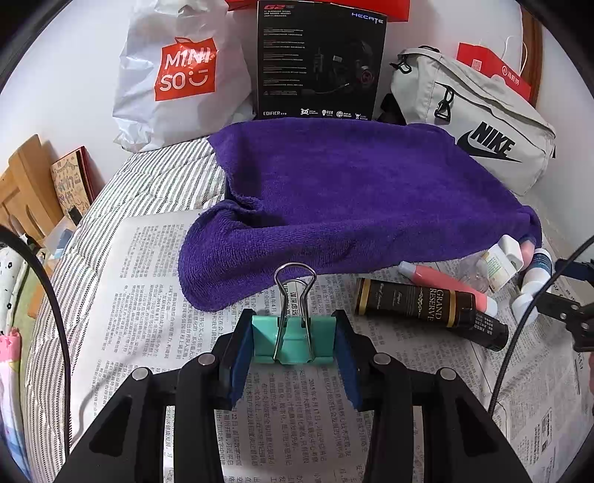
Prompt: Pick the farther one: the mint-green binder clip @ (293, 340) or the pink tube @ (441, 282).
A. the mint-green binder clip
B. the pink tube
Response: B

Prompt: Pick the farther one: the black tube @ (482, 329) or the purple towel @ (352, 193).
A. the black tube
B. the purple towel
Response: B

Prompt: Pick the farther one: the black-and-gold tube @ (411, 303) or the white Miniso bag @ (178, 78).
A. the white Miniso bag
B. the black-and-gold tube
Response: A

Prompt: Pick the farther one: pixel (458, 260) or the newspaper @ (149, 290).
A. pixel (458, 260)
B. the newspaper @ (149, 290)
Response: A

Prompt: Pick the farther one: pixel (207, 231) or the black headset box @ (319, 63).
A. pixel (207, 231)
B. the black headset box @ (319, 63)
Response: B

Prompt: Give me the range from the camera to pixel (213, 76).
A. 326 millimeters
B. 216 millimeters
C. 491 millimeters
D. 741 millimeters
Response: B

